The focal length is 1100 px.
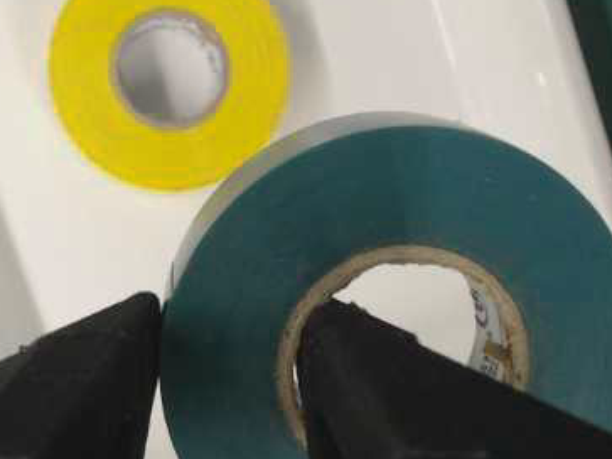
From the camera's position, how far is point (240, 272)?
144mm

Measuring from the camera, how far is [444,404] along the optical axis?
10.5 cm

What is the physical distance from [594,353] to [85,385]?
0.075 meters

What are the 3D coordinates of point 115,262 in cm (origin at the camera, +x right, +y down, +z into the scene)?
(-6.1, 1.0, 34.7)

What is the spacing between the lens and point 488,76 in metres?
0.367

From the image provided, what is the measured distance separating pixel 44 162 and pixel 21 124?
0.55 inches

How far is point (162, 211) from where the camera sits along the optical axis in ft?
1.150

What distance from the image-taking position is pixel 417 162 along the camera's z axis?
144mm

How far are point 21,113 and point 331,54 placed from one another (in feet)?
0.335

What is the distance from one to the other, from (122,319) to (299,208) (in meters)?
0.027

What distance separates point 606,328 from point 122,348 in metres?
0.067

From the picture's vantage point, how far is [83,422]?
0.350ft

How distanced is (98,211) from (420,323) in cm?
11.4

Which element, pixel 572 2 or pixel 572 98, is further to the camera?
pixel 572 2

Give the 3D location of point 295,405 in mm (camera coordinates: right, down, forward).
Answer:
(-1, 24, 150)

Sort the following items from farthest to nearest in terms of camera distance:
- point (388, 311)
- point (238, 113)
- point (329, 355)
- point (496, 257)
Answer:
point (388, 311) → point (238, 113) → point (496, 257) → point (329, 355)

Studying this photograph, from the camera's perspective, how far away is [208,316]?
5.69 inches

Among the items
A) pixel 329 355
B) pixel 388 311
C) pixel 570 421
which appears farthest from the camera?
pixel 388 311

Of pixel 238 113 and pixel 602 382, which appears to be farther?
pixel 238 113

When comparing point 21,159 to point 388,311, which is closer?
point 21,159

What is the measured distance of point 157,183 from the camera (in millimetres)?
331

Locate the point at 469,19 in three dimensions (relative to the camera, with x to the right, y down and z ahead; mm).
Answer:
(53, -68, 365)

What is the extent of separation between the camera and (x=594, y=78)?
15.25 inches
